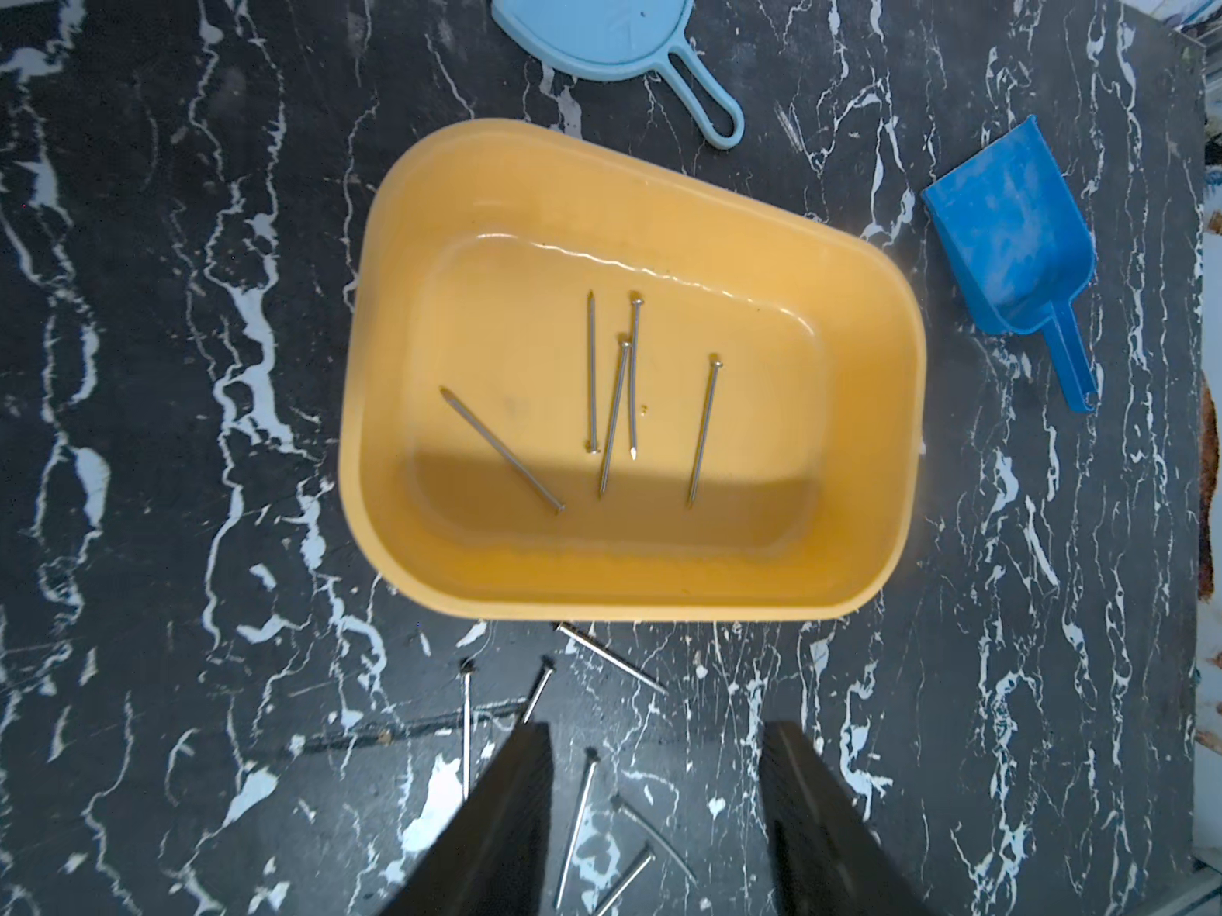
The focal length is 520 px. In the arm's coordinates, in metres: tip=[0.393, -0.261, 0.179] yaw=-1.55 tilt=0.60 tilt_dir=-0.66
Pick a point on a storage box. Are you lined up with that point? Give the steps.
Storage box: at (385, 323)
Spot straight below the gripper: (551, 600)
Error right in the image ≈ -0.054 m
Error up in the image ≈ 0.093 m
Image right, in the arm's axes = (cos(yaw), sin(yaw)) = (cos(-1.55), sin(-1.55)) = (0.021, -1.000)
Image up, in the arm's axes = (-sin(yaw), cos(yaw)) = (1.000, 0.021)
Move = error right × image right + error up × image up = -0.054 × (0.021, -1.000) + 0.093 × (1.000, 0.021) = (0.092, 0.056) m
New position = tip + move = (0.393, -0.261) + (0.092, 0.056) = (0.485, -0.205) m
Length of the move = √(0.092² + 0.056²) = 0.108 m
Lined up (within 0.02 m)? 0.108 ≥ 0.02, so no
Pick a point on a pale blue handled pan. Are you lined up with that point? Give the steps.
Pale blue handled pan: at (601, 32)
Spot straight below the gripper: (551, 600)
Error right in the image ≈ 0.036 m
Error up in the image ≈ 0.238 m
Image right, in the arm's axes = (cos(yaw), sin(yaw)) = (cos(-1.55), sin(-1.55)) = (0.021, -1.000)
Image up, in the arm's axes = (-sin(yaw), cos(yaw)) = (1.000, 0.021)
Move = error right × image right + error up × image up = 0.036 × (0.021, -1.000) + 0.238 × (1.000, 0.021) = (0.239, -0.031) m
New position = tip + move = (0.393, -0.261) + (0.239, -0.031) = (0.632, -0.292) m
Length of the move = √(0.239² + (-0.031)²) = 0.241 m
Lined up (within 0.02 m)? 0.241 ≥ 0.02, so no
